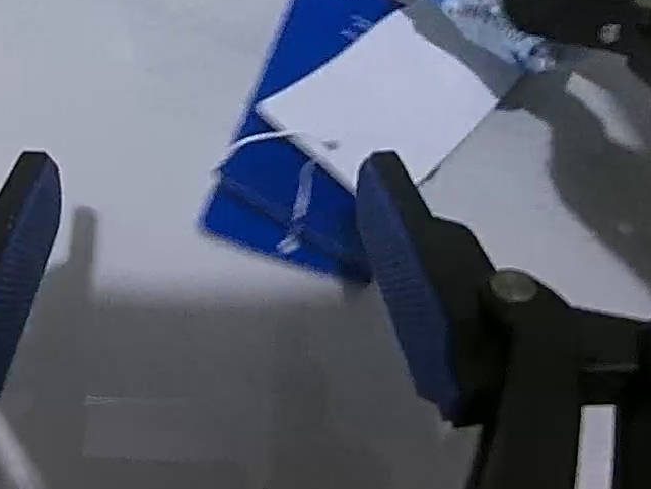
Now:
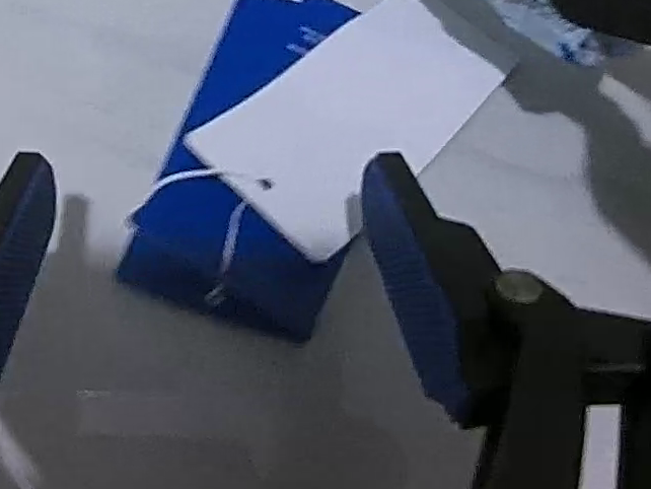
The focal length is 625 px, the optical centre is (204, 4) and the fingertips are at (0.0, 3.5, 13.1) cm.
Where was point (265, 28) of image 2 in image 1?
[321, 16]
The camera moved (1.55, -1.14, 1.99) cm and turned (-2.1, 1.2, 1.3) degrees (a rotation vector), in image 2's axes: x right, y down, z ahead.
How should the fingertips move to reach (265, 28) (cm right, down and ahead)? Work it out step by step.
Same point in image 1: (321, 16)
Lens distortion: small
Corrected for the turn = (321, 16) rotated by (2.1, -1.2, -1.3) degrees = (307, -9)
Parallax in x = 307 - 265 = 42 px
Pixels from centre = 307 - 204 = 103 px
Depth = (focal length · move right - pixels from centre · move ahead) / parallax = (625 · 1.55 - 103 · 1.99) / 42 = (968.75 - 204.97) / 42 = 763.78 / 42 = 18.2 cm
Right of the camera = (x - centre x) · depth / focal length = (265 - 204) · 18.2 / 625 = 1.8 cm
Down from the camera = (y - centre y) · depth / focal length = (28 - 4) · 18.2 / 625 = 0.7 cm
From the fingertips = (right, down, depth) - fingertips = (1.8, 0.7, 18.2) - (0.0, 3.5, 13.1) = (1.8, -2.8, 5.1) cm
Between the fingers? no
